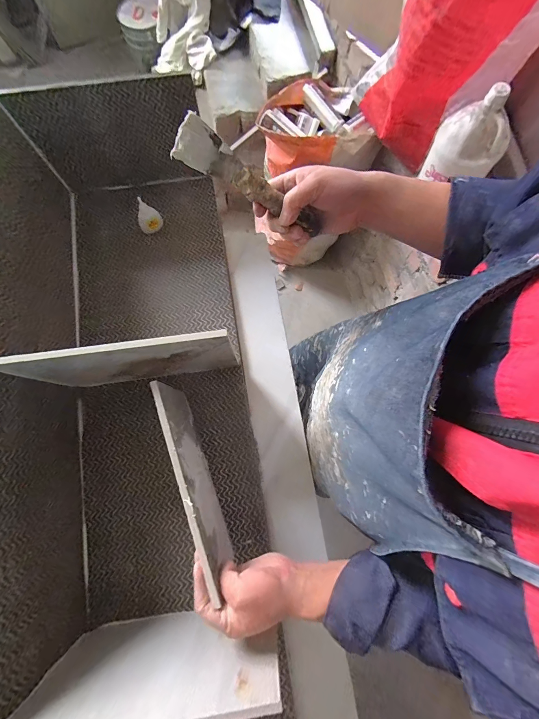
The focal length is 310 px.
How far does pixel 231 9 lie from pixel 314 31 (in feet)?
1.404

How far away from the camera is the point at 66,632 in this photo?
413mm

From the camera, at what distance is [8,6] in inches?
67.09

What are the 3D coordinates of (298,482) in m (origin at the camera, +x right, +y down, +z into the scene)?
(0.051, 0.216, 0.535)

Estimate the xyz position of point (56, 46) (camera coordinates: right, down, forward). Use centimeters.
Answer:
(-130.9, -192.2, 187.9)

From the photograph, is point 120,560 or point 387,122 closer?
point 120,560

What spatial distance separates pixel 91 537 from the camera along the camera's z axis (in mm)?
493

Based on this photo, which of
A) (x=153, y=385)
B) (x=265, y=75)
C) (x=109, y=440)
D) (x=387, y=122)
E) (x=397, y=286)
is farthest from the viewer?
(x=265, y=75)

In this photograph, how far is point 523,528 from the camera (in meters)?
0.173

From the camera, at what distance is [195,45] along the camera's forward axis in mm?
1304

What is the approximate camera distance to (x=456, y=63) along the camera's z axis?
67.4cm

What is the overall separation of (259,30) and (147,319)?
1.430 m

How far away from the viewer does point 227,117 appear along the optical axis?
1.273 m

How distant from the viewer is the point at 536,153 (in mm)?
866

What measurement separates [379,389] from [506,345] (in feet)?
0.299

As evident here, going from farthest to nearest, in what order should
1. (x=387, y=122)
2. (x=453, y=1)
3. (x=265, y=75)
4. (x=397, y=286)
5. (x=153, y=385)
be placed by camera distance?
(x=265, y=75) > (x=397, y=286) > (x=387, y=122) > (x=453, y=1) > (x=153, y=385)

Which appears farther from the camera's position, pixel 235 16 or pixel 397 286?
pixel 235 16

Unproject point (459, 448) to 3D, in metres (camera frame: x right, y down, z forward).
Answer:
(0.120, 0.056, 0.194)

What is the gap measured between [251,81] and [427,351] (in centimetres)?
158.6

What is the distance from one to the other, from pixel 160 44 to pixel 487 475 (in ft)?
6.669

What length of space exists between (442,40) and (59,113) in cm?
75.1

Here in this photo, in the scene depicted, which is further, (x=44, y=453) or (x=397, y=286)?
(x=397, y=286)

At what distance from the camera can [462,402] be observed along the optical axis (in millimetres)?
212
